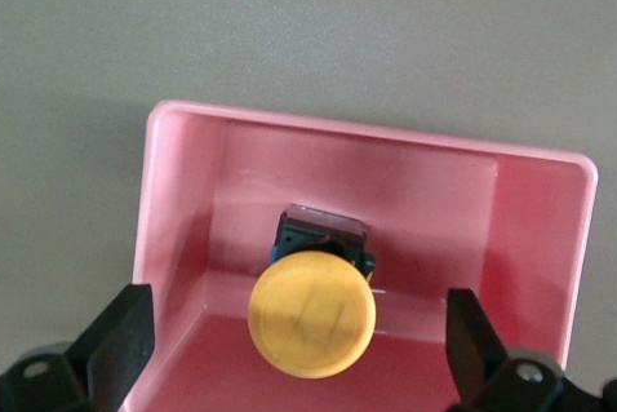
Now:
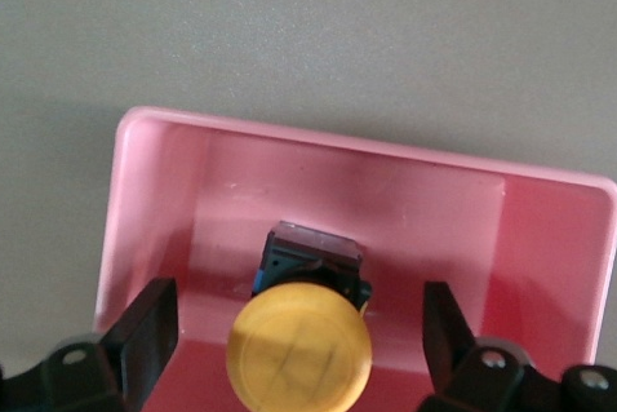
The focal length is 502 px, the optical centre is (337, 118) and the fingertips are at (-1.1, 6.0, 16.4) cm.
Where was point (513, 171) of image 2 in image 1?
[500, 150]
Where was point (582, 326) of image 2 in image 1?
[562, 292]
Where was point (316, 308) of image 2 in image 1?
[326, 272]
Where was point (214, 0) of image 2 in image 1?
[226, 3]
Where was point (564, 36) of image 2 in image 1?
[550, 28]
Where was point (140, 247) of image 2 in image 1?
[169, 229]
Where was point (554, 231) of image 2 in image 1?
[538, 206]
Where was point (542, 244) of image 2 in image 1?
[529, 219]
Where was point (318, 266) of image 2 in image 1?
[326, 240]
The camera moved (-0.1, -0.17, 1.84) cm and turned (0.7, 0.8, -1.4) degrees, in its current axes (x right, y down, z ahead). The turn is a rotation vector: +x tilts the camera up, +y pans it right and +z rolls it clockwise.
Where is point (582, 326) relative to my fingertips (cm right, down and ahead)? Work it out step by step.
In image 1: (562, 292)
Lens distortion: small
With the camera's turn undone = (562, 292) rotated by (-0.7, -0.8, 1.4) degrees = (550, 303)
Parallax in x = 550 - 582 = -32 px
Pixels from centre = 550 - 337 = 213 px
Depth = (focal length * move right - pixels from centre * move ahead) / parallax = (502 * (-0.1) - 213 * 1.84) / (-32) = (-50.2 - 391.92) / (-32) = -442.12 / (-32) = 13.8 cm
Right of the camera = (x - centre x) * depth / focal length = (582 - 337) * 13.8 / 502 = 6.7 cm
Down from the camera = (y - centre y) * depth / focal length = (326 - 118) * 13.8 / 502 = 5.7 cm
From the fingertips = (right, down, depth) - fingertips = (6.7, 5.7, 13.8) - (-1.1, 6.0, 16.4) = (7.8, -0.3, -2.6) cm
If I closed now, would that point be between the fingertips? no
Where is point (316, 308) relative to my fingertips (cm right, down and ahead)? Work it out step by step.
In image 1: (326, 272)
Lens distortion: small
With the camera's turn undone = (326, 272) rotated by (-0.7, -0.8, 1.4) degrees = (315, 278)
Parallax in y = 278 - 308 = -30 px
Pixels from centre = 278 - 118 = 160 px
Depth = (focal length * move down - pixels from centre * move ahead) / parallax = (502 * (-0.17) - 160 * 1.84) / (-30) = (-85.34 - 294.4) / (-30) = -379.74 / (-30) = 12.7 cm
Right of the camera = (x - centre x) * depth / focal length = (316 - 337) * 12.7 / 502 = -0.5 cm
Down from the camera = (y - centre y) * depth / focal length = (308 - 118) * 12.7 / 502 = 4.8 cm
From the fingertips = (right, down, depth) - fingertips = (-0.5, 4.8, 12.7) - (-1.1, 6.0, 16.4) = (0.6, -1.2, -3.7) cm
If I closed now, would that point be between the fingertips? maybe
